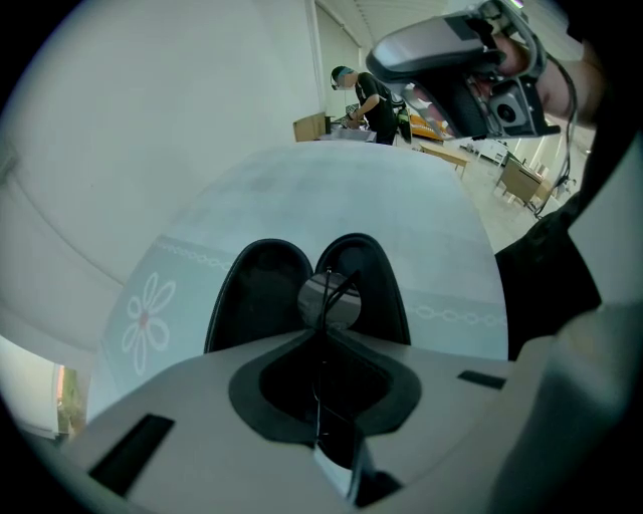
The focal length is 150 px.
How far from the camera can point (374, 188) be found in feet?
0.763

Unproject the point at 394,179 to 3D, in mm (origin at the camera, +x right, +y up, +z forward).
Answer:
(131, 142, 245)

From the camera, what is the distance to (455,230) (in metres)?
0.169

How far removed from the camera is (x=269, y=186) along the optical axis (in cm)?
27.0

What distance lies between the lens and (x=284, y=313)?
13.2 cm

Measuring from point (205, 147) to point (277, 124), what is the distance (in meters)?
0.516

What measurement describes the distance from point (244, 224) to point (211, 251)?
64mm

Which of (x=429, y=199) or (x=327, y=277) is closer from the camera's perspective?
(x=327, y=277)

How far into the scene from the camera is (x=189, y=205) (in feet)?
0.950

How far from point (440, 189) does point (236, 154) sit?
824mm

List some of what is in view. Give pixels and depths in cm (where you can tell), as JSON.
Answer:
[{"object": "case", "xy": [255, 291], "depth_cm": 13.3}, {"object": "thin-framed glasses", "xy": [330, 298]}]

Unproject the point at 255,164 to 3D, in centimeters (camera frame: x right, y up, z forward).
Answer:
(-18.3, 25.3, 35.7)

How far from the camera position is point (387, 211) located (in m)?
0.199

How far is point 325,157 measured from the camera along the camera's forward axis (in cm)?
32.4

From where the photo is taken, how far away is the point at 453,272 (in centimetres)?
13.8

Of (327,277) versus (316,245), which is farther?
(316,245)

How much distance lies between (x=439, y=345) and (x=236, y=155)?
3.009 ft
